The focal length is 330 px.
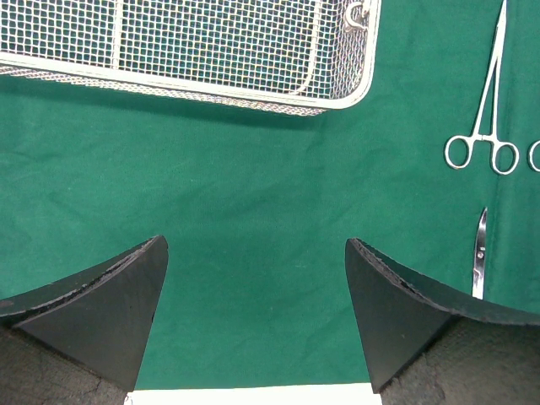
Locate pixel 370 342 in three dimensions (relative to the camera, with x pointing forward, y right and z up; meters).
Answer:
(0.113, 0.035, -0.047)

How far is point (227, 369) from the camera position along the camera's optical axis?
0.955ft

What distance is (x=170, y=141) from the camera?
0.266 meters

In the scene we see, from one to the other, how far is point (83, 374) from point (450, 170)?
326mm

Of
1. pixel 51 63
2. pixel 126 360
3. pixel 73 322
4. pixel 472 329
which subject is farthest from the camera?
pixel 51 63

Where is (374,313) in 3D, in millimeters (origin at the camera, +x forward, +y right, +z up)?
(110, 35, -35)

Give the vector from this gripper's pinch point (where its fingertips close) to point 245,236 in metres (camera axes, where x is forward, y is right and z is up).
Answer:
(0.134, -0.015, -0.009)

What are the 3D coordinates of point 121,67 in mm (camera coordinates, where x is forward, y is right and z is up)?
(255, -114, 107)

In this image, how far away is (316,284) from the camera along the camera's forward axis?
0.980 feet

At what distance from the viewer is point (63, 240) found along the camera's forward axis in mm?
258

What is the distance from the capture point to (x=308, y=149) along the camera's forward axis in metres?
0.286

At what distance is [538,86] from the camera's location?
0.320 m

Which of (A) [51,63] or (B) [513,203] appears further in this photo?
(B) [513,203]

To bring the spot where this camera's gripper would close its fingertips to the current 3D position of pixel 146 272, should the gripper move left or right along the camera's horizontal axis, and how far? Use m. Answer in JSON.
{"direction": "left", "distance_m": 0.040}

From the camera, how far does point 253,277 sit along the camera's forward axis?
28.8 cm

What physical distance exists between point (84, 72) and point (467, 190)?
1.084ft

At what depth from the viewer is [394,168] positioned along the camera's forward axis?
0.990ft

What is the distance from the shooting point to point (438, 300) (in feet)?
0.256

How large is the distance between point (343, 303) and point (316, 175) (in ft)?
0.396

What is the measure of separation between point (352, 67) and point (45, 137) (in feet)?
0.771

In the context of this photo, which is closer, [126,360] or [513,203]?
[126,360]

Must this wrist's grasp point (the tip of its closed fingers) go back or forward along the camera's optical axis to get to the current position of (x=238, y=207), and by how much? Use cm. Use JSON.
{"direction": "forward", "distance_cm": 13.1}

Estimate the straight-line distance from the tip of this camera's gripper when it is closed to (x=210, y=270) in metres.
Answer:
0.143

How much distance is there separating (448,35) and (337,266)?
233 mm

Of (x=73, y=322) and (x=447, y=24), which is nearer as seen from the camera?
(x=73, y=322)

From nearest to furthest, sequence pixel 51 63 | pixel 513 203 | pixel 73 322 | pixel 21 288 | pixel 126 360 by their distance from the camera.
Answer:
pixel 73 322
pixel 126 360
pixel 51 63
pixel 21 288
pixel 513 203

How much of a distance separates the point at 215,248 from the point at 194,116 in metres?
0.109
